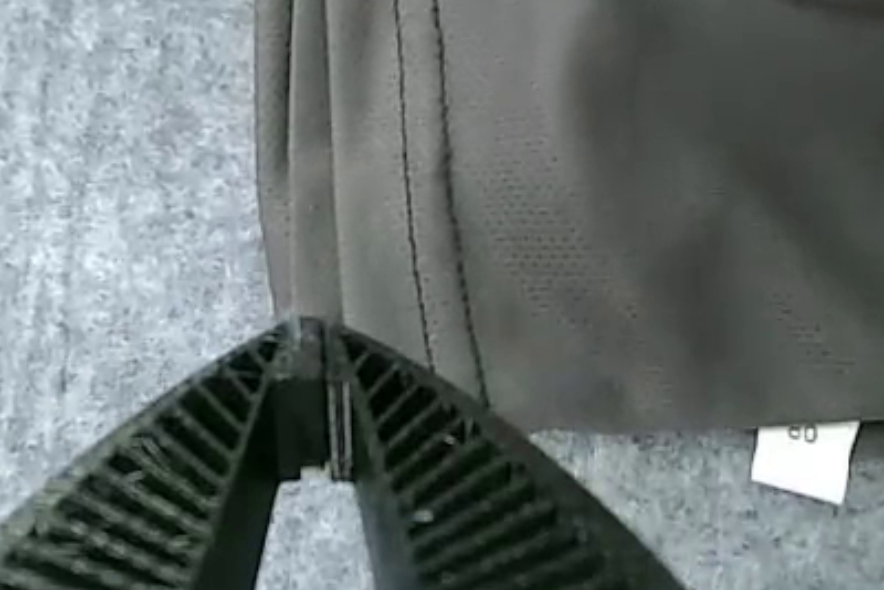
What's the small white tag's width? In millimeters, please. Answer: 15mm.
